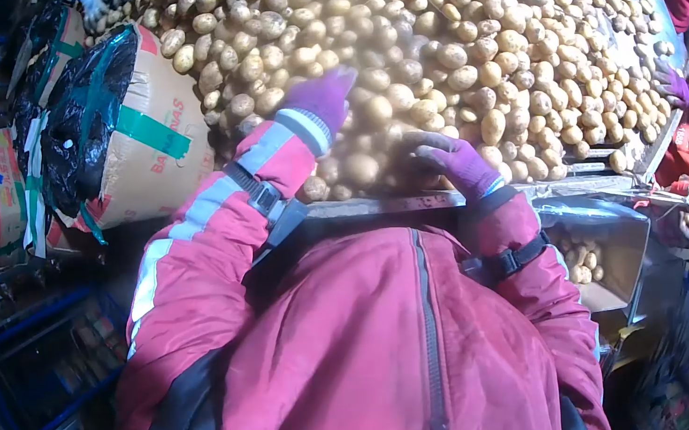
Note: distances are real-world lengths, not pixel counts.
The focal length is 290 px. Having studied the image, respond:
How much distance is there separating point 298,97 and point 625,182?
2.211 ft

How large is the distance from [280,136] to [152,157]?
248 mm

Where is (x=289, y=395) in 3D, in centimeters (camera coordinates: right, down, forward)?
(-3.7, 11.5, 15.6)

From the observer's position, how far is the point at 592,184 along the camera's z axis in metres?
0.407

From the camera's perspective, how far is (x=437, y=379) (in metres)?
0.145

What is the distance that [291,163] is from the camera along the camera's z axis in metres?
0.342

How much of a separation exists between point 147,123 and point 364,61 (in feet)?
1.230

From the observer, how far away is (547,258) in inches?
12.03

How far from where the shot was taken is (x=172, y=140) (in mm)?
417

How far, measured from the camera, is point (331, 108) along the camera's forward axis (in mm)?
410

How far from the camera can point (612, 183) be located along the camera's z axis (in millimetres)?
395

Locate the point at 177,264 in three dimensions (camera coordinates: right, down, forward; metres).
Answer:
(-0.161, 0.047, 0.242)

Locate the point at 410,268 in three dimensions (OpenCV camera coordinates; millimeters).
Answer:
(59, 48, 252)

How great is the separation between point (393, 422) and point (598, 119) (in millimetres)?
626

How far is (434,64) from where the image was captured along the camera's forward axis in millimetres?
426

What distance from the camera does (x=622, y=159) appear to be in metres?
0.399

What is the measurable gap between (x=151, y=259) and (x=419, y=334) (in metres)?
0.244

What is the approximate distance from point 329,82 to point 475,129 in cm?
25.9
